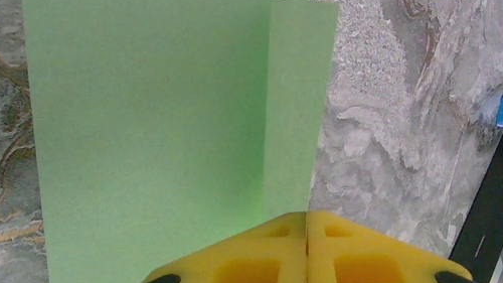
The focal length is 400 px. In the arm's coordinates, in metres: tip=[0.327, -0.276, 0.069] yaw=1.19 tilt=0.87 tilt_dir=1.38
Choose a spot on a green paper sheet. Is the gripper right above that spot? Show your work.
Green paper sheet: pixel (178, 99)
Where the gripper would land: (200, 174)
Gap right in the picture: about -0.005 m
Gap up in the picture: about 0.025 m
Picture right, in the arm's axes = (cos(yaw), sin(yaw)) = (cos(1.19), sin(1.19)) = (0.372, 0.928)
Picture up, in the arm's axes = (-sin(yaw), cos(yaw)) = (-0.928, 0.372)
Move = gap right * picture right + gap up * picture up = -0.005 * (0.372, 0.928) + 0.025 * (-0.928, 0.372) = (-0.025, 0.005) m
Target = tip + move = (0.327, -0.276) + (-0.025, 0.005) = (0.302, -0.271) m
Distance to move = sqrt((-0.025)^2 + 0.005^2) = 0.025 m
Lined up (within 0.02 m)? 0.025 >= 0.02, so no
